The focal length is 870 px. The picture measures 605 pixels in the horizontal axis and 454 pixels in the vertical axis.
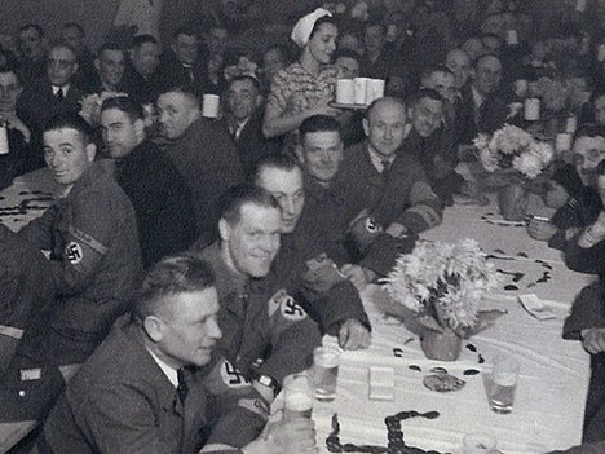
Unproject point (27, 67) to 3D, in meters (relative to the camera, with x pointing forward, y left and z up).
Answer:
(9.35, 2.90, 1.68)

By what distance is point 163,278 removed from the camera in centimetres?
275

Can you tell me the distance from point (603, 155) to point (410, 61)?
5068 millimetres

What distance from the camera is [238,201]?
3550mm

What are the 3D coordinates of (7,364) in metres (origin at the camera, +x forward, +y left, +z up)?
(3.69, 1.23, -0.57)

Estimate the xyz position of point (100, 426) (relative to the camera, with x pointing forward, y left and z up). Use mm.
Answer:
(2641, 606, -597)

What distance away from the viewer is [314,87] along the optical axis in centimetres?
644

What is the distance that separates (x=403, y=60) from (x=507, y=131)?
17.0 feet

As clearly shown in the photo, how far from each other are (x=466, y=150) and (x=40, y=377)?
180 inches

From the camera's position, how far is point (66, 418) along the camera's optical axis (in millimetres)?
2802

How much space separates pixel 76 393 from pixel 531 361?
1736 mm

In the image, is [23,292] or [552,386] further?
[23,292]

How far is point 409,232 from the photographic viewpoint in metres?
5.09

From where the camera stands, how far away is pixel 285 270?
416cm

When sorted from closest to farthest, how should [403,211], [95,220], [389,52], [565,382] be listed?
[565,382] < [95,220] < [403,211] < [389,52]

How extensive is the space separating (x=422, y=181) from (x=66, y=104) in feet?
11.9

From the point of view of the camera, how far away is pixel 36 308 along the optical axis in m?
3.87

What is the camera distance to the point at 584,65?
409 inches

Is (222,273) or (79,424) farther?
(222,273)

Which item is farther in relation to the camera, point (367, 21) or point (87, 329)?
point (367, 21)

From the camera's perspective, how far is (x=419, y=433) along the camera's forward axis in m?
2.80

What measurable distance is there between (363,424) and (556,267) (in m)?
2.25

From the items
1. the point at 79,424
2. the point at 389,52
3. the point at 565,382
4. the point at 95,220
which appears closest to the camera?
the point at 79,424
